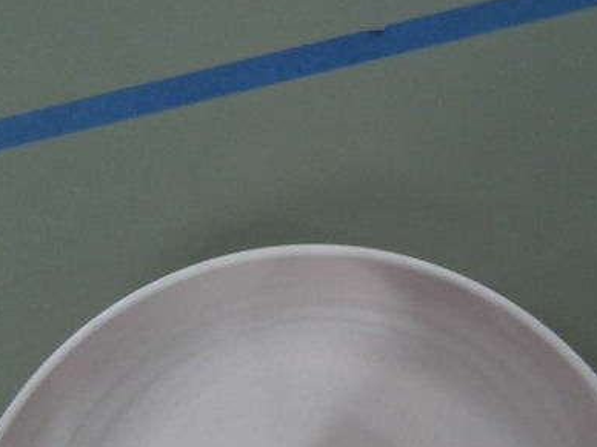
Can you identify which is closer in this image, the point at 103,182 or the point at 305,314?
the point at 305,314

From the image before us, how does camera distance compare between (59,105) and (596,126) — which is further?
(59,105)

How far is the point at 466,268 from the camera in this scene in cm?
21.0

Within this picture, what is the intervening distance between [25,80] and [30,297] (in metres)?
0.068

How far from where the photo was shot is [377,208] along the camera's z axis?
216 millimetres

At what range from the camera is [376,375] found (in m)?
0.202

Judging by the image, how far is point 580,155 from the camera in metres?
0.210

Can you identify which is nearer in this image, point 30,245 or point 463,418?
point 463,418

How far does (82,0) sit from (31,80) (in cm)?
3.0

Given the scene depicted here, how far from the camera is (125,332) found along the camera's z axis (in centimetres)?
19.4

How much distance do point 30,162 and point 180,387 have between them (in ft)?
0.282

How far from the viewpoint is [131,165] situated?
22.7 cm

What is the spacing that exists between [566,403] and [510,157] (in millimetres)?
75

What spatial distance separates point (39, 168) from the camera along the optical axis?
0.230 metres

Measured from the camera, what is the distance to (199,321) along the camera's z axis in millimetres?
200

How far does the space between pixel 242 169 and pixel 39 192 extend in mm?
64

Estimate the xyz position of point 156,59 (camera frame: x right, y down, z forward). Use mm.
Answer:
(-44, -51, 230)

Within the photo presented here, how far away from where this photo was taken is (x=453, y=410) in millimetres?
199

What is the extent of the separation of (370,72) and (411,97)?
0.049 ft

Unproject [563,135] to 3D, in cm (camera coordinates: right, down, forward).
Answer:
(8.0, -2.7, 21.2)

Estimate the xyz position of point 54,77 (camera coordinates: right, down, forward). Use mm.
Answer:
(-76, -45, 233)
